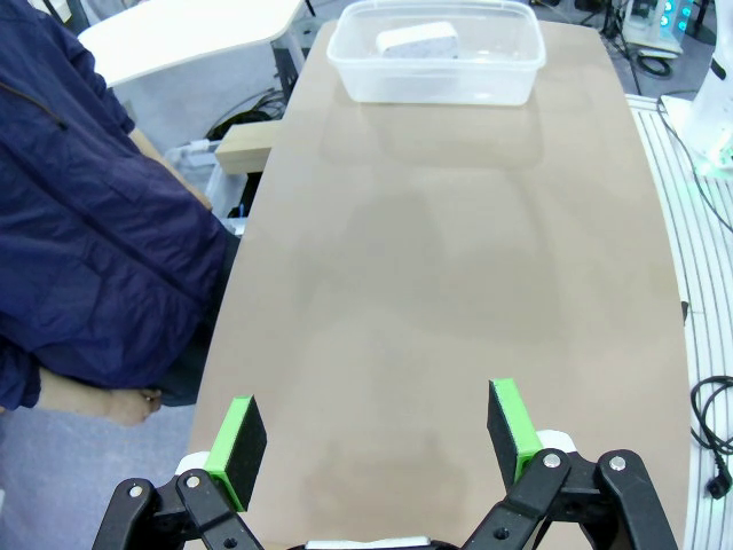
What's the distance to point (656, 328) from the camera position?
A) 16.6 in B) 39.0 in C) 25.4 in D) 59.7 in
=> A
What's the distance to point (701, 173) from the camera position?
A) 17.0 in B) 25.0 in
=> B
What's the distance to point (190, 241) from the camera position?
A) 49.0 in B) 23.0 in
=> B
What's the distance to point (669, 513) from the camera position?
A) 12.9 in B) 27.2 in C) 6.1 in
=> A
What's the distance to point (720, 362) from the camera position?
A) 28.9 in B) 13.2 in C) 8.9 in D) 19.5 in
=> D
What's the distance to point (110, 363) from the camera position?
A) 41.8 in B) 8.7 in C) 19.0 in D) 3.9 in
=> C
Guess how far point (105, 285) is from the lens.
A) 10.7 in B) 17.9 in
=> B
